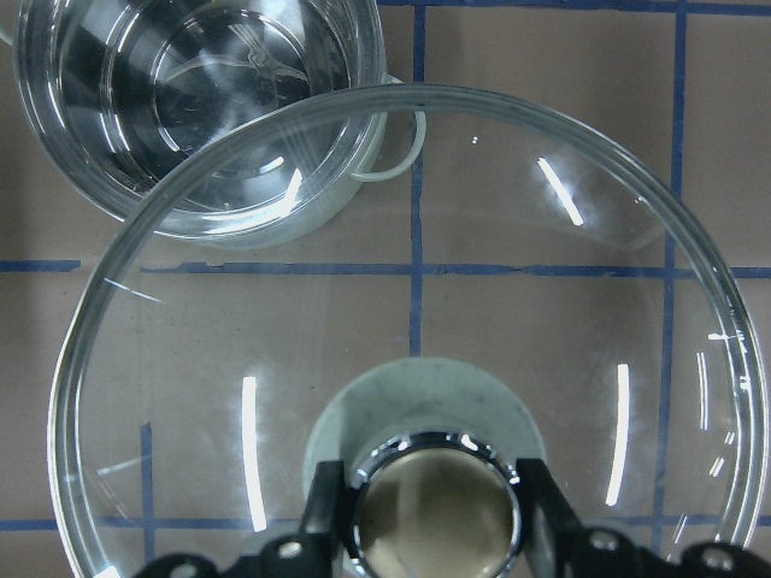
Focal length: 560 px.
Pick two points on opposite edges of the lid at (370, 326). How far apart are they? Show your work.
Actual span ≈ 23.2 cm
Edges: (68, 337), (746, 313)
Apparent span = sqrt((746 - 68)^2 + (337 - 313)^2) = 678 px
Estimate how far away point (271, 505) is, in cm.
51.4
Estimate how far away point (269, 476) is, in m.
0.51
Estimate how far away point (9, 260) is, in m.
0.49
